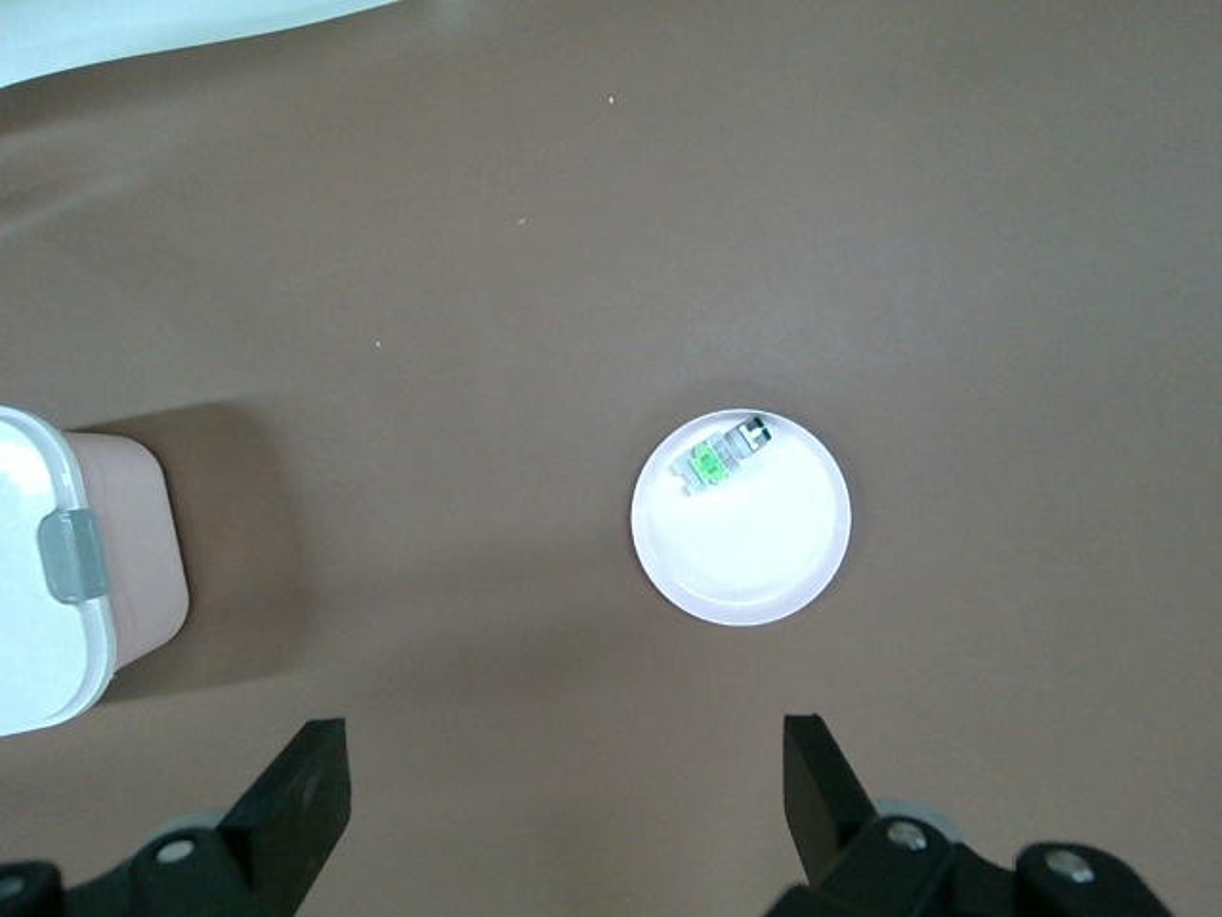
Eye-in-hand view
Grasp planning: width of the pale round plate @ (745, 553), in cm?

Roughly 18.5 cm.

